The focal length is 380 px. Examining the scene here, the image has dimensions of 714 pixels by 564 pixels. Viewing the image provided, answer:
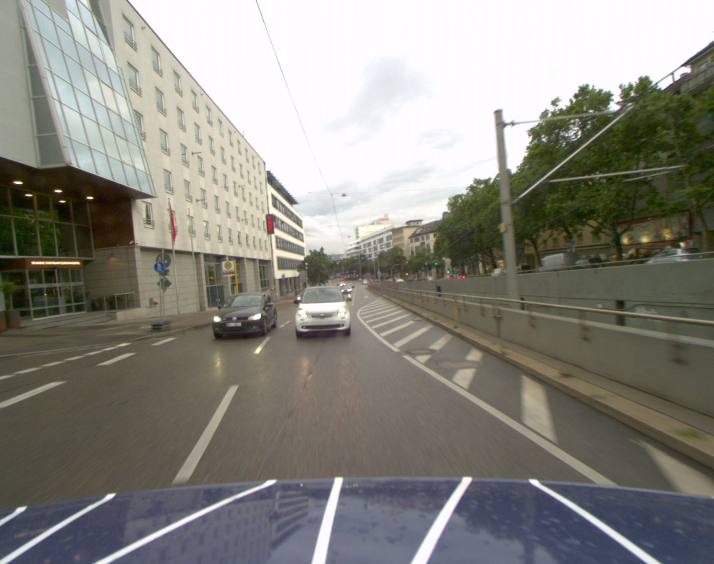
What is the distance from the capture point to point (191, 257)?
3033 centimetres

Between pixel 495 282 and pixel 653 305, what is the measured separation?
17.1 meters

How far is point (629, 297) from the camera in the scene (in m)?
16.6

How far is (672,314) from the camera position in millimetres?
14452

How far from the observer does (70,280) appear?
1950 cm

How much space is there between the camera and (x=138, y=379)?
715 cm

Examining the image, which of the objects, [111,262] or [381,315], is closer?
[381,315]

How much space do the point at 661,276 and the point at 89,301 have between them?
27.3 meters

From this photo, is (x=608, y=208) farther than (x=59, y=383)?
Yes

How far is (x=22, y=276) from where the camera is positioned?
19.9m

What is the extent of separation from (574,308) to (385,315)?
10325 mm

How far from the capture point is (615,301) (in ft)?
57.4

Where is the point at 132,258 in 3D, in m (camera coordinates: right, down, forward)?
(-13.20, -1.38, 21.60)

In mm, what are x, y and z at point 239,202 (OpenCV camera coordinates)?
(-13611, -9077, 42780)

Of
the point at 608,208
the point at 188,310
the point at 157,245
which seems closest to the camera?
the point at 157,245

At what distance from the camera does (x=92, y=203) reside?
2153cm

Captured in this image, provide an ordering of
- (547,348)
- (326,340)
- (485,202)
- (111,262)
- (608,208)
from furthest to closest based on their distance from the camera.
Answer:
(485,202), (608,208), (111,262), (326,340), (547,348)

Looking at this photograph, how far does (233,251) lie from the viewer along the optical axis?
39430 millimetres

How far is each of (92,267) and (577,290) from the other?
27118 millimetres

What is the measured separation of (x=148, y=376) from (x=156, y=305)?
18.8 m

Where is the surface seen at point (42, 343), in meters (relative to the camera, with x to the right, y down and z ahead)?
(-10.05, 1.98, 11.56)

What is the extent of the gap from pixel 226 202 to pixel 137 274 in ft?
60.1

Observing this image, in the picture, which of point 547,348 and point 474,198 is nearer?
point 547,348
